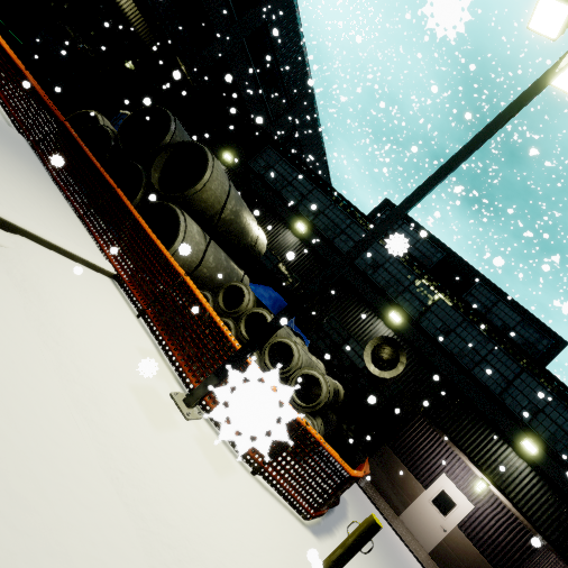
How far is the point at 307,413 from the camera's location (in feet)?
29.5

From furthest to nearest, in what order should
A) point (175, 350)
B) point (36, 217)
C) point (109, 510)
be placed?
1. point (175, 350)
2. point (36, 217)
3. point (109, 510)

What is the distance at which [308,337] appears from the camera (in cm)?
1541

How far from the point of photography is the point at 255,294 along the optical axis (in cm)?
1038

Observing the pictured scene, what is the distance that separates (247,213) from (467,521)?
14230 millimetres

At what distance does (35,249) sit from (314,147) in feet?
101

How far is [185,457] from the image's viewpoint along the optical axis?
15.9 feet

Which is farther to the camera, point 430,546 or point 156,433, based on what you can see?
point 430,546

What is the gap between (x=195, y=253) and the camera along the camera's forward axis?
10318mm

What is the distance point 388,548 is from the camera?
10.0 m

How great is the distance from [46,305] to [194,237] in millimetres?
5557

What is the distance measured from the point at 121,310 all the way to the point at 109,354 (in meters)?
1.75

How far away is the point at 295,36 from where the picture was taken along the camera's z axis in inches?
915

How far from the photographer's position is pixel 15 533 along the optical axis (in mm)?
2584

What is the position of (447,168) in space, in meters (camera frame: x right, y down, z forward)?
(2.83, -2.00, 6.08)

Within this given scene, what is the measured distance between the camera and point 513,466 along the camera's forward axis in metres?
12.3

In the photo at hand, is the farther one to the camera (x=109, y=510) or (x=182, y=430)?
(x=182, y=430)

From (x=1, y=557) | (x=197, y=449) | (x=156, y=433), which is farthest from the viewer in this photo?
(x=197, y=449)

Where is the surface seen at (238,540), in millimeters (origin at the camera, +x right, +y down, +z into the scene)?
(-545, 3100, 4476)

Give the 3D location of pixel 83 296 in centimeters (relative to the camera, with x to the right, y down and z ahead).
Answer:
(-321, 20, 587)

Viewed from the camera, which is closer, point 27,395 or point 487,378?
point 27,395

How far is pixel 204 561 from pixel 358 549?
7.19 ft

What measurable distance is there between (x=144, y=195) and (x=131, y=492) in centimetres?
853
